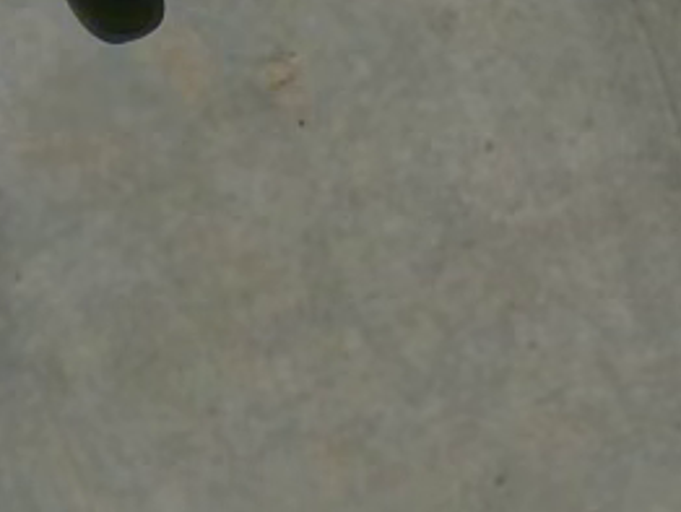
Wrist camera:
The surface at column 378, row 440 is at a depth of 69.9 centimeters.
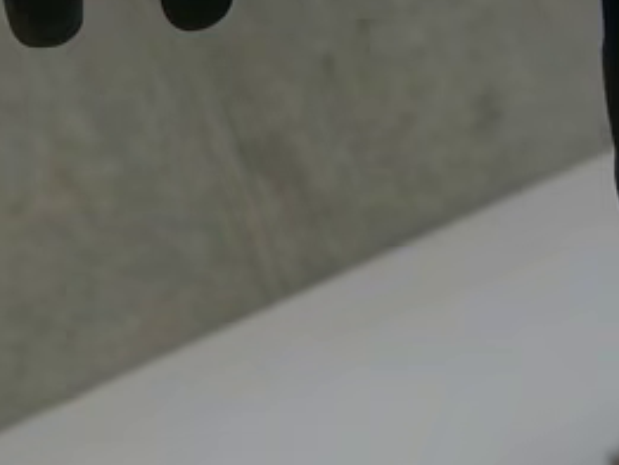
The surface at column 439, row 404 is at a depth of 43.7 centimeters.
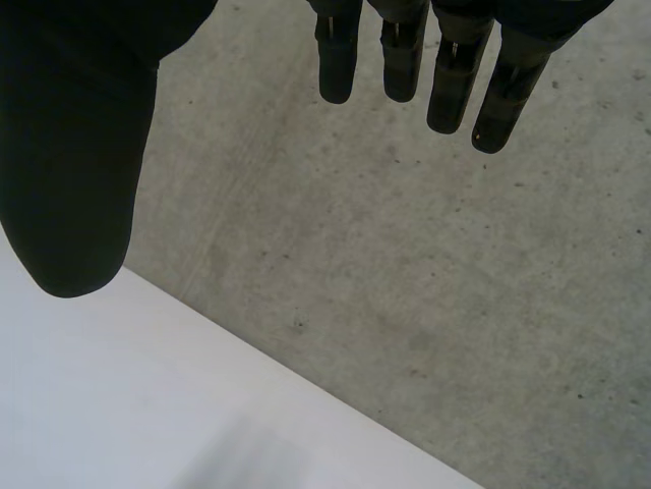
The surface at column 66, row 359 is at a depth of 44.9 centimeters.
